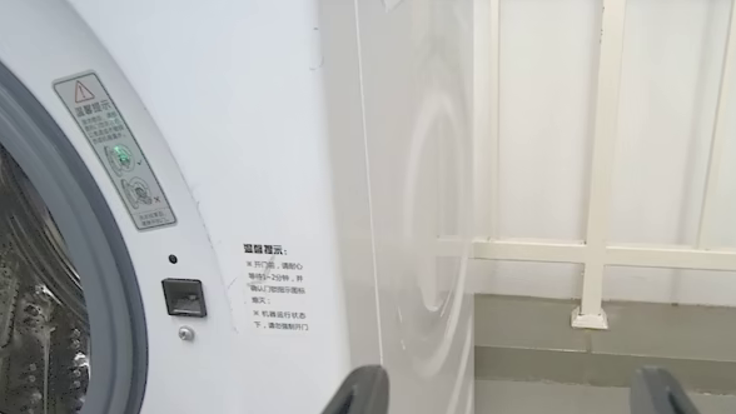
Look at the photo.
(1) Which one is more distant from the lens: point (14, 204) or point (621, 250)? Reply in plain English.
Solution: Of the two, point (14, 204) and point (621, 250), the farther is point (621, 250).
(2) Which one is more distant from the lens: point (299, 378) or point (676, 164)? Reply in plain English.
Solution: Of the two, point (299, 378) and point (676, 164), the farther is point (676, 164).
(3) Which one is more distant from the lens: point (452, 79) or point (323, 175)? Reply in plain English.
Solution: Of the two, point (452, 79) and point (323, 175), the farther is point (452, 79).
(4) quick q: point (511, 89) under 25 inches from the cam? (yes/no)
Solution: no
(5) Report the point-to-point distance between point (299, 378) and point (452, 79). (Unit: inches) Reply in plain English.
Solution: The vector from point (299, 378) to point (452, 79) has a length of 14.9 inches.
